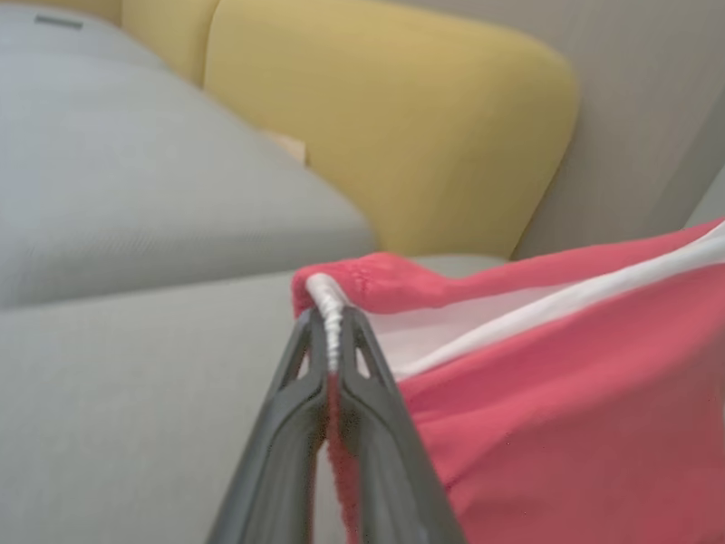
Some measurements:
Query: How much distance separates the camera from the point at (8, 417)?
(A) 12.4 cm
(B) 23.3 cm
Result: B
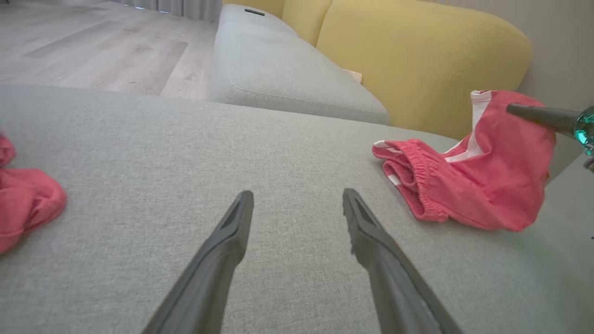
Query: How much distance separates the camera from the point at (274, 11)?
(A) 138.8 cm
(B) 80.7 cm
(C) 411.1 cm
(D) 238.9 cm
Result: D
